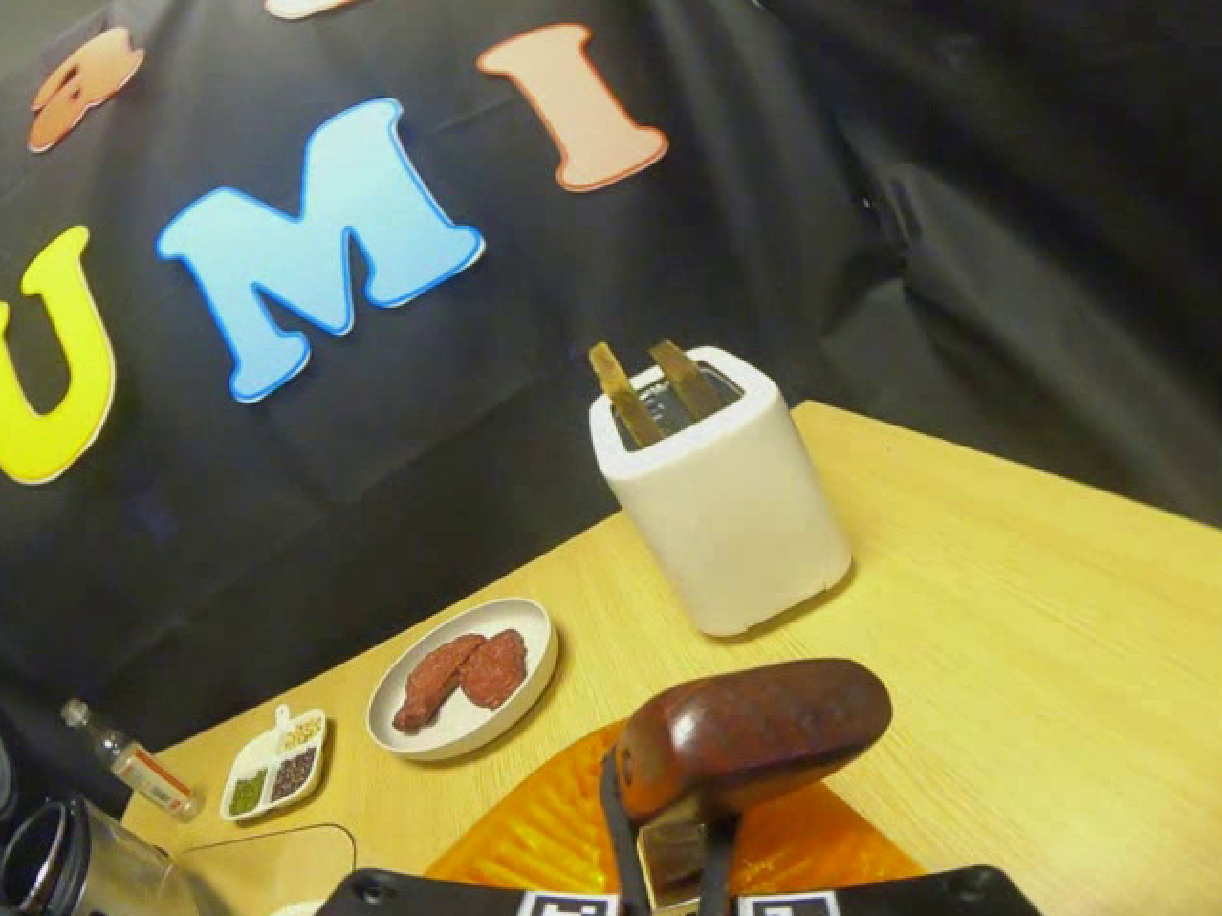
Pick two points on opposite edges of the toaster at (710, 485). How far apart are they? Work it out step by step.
Actual span: about 11.3 cm
Opposite edges: (635, 523), (801, 440)
Span in pixels = sqrt((801 - 635)^2 + (523 - 440)^2) = 186 px
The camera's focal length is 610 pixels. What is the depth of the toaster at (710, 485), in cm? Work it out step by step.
Depth = focal length * actual span / span in pixels = 610 * 11.3 / 186 = 37.1 cm
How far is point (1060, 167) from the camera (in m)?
0.491
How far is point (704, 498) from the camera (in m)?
0.356
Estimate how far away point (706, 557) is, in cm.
37.6
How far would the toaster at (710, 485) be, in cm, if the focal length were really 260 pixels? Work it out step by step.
Depth = focal length * actual span / span in pixels = 260 * 11.3 / 186 = 15.8 cm
